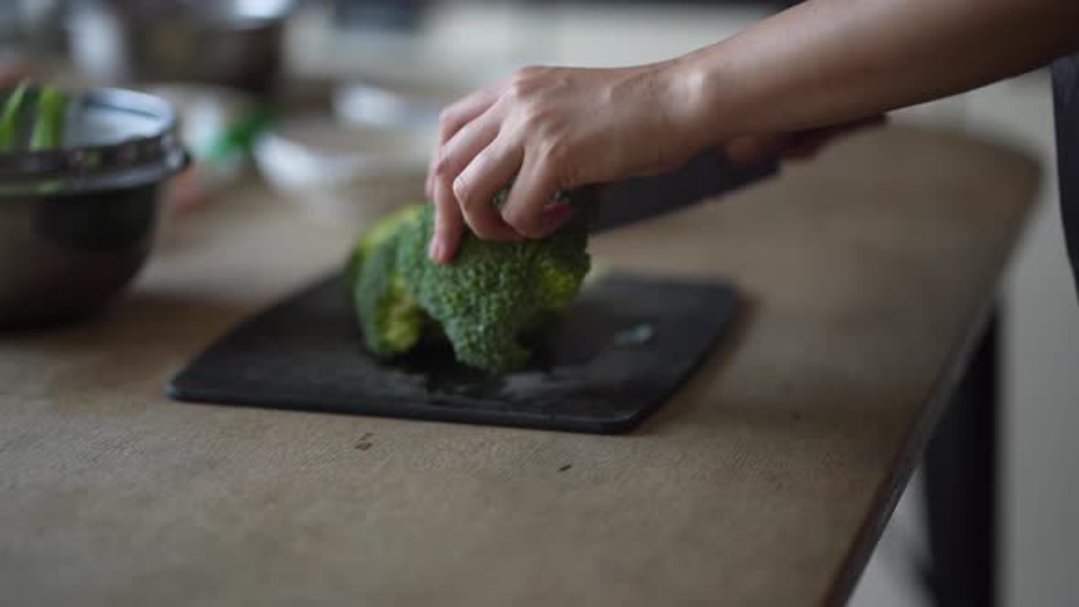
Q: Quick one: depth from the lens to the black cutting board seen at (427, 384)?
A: 99.4 cm
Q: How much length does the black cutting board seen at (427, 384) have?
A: 29.7 cm
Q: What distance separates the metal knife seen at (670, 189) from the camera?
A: 107.3 cm
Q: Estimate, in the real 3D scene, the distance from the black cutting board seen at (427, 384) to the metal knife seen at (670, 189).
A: 19.0 cm
